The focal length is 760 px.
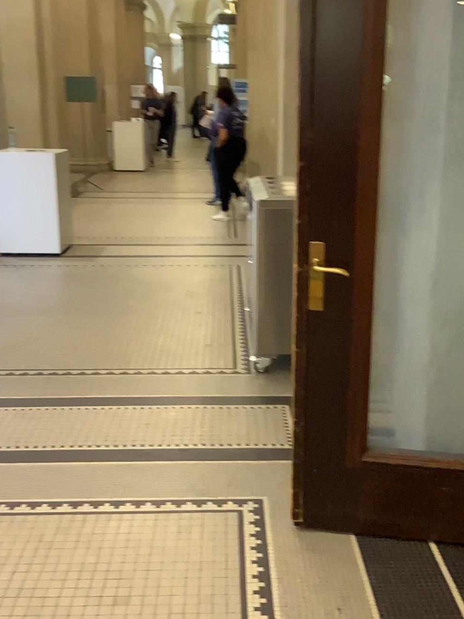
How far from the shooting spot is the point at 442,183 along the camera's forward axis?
8.50ft

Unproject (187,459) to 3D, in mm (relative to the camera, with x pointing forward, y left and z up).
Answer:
(3340, 197, -657)

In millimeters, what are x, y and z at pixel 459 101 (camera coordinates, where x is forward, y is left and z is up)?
(2505, -766, 699)

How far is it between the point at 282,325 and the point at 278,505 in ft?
4.06

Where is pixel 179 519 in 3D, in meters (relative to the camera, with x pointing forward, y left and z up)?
(2.87, 0.20, -0.79)

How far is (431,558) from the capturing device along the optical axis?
102 inches

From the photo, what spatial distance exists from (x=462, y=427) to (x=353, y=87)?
133cm

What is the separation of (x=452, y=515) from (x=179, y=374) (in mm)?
1971

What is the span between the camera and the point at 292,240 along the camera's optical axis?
2596 mm

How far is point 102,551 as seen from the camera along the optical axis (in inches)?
105

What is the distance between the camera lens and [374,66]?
2.31 metres

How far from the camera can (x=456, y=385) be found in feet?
9.17

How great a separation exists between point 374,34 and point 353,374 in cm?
111

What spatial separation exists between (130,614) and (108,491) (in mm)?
780

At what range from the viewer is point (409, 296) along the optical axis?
9.30ft

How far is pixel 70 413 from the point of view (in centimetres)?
380

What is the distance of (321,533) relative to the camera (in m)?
2.77
